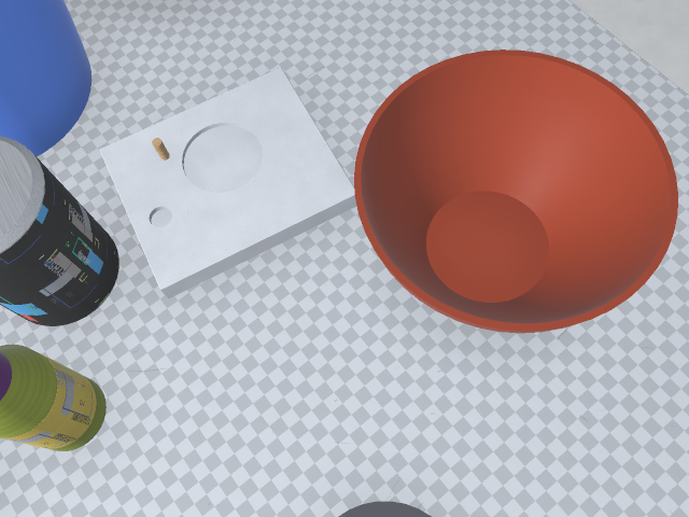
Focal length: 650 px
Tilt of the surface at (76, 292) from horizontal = 90°
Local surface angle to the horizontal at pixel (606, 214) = 64°
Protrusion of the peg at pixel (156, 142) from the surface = 2cm
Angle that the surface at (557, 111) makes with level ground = 68°
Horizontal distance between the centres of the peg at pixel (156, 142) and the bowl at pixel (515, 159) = 22cm
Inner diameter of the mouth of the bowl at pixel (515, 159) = 16cm
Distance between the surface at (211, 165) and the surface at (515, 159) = 20cm
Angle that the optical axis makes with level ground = 67°
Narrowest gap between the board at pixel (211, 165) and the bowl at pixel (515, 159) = 3cm
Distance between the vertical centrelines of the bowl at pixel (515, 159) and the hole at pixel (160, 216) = 21cm
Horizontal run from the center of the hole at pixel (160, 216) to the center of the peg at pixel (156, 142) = 5cm
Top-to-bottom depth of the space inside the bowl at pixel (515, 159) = 9cm
